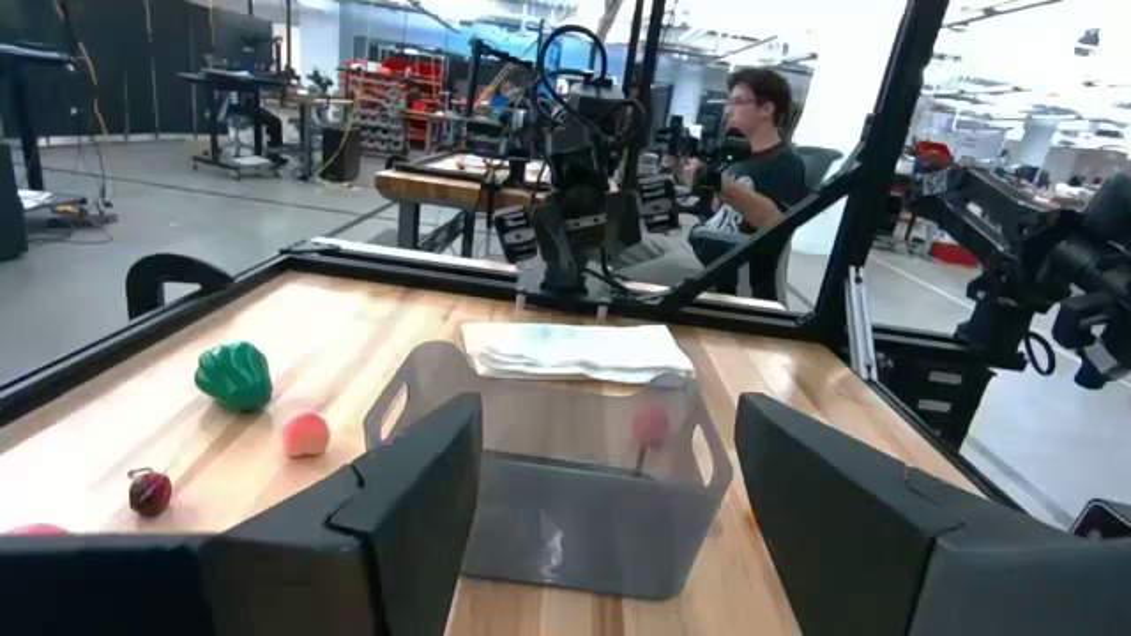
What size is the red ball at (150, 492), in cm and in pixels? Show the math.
Real span ≈ 2.6 cm
Opposite edges: (149, 468), (152, 516)
Span in pixels = √((152 − 149)² + (516 − 468)²) = 48 px
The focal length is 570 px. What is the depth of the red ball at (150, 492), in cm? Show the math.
Depth = focal length × real span ÷ span in pixels = 570 × 2.6 ÷ 48 = 30.9 cm
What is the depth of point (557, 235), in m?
0.580
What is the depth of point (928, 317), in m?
3.509
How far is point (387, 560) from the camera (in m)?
0.062
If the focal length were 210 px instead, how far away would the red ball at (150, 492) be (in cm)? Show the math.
Depth = focal length × real span ÷ span in pixels = 210 × 2.6 ÷ 48 = 11.4 cm
